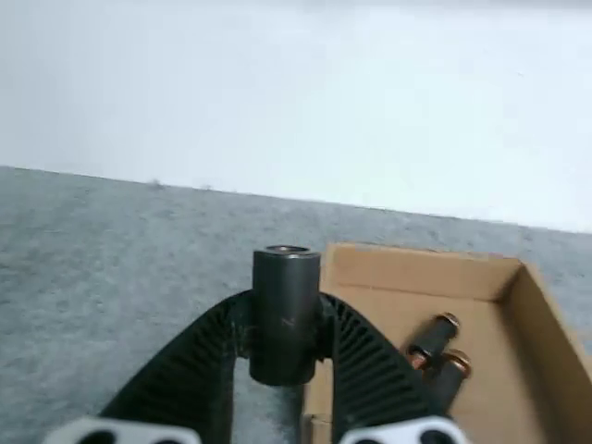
Question: Say the depth of point column 277, row 383.
Answer: 5 inches

Question: how much further is point column 17, row 92 than point column 279, row 21 from the cam
Answer: 3 inches

Question: Depth reading at point column 339, row 41?
Answer: 15 inches

Question: Looking at this photo, what's the depth of point column 367, row 367?
Answer: 4 inches

Question: Report the depth value at point column 396, row 242.
Answer: 16 inches

Question: What's the camera depth reading for point column 381, row 152?
Answer: 17 inches

Question: How much is the distance from point column 339, row 41 to point column 277, row 383?
Answer: 14 inches

